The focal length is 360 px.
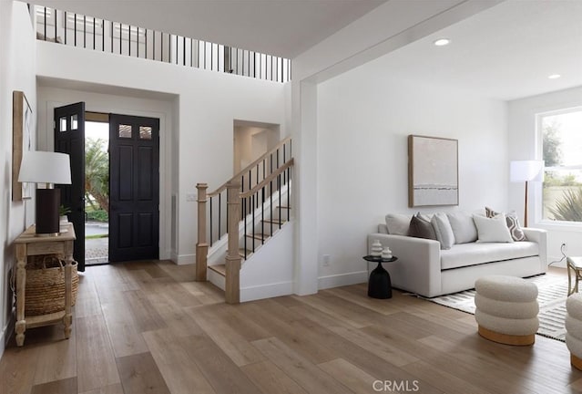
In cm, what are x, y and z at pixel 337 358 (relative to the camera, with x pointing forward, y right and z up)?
(247, 32, -111)

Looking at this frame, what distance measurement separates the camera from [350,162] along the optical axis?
4.59m

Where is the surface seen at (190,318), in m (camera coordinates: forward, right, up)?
(3.26, -0.90, -1.10)

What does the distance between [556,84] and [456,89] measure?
1.39 meters

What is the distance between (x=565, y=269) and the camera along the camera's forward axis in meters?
5.48

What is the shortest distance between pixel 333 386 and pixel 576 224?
17.8 feet

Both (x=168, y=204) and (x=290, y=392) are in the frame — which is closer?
(x=290, y=392)

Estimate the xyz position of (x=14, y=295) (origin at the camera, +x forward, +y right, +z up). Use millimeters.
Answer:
(2865, -2198, -784)

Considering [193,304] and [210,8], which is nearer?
[210,8]

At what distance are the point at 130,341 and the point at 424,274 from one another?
9.55 ft

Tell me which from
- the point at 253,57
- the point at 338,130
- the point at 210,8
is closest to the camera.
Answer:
the point at 210,8

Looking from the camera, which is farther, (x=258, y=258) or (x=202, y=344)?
(x=258, y=258)

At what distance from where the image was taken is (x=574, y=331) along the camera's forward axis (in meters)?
2.34

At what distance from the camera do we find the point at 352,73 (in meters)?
4.60

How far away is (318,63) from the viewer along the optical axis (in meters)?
3.73

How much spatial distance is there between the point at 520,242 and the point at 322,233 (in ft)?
9.21

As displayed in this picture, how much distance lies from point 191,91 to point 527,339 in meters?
5.21

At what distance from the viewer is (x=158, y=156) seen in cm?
602

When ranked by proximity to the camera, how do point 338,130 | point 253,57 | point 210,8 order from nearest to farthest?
point 210,8 < point 338,130 < point 253,57

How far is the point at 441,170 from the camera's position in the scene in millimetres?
5436

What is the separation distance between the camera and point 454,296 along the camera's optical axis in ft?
13.0

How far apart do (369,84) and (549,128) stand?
349cm

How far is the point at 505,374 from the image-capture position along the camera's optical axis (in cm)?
227
